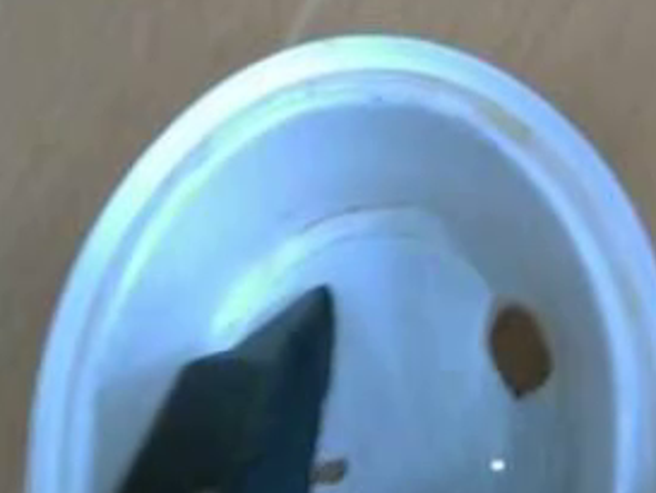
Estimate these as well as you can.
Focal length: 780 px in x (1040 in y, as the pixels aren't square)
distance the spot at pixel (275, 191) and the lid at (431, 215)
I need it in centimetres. 3 centimetres
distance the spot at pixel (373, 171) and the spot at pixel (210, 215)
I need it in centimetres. 3 centimetres
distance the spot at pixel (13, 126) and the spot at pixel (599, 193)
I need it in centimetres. 11 centimetres
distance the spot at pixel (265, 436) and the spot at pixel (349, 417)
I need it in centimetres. 4 centimetres
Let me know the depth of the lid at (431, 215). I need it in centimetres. 14 centimetres
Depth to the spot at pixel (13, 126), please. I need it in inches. 6 inches
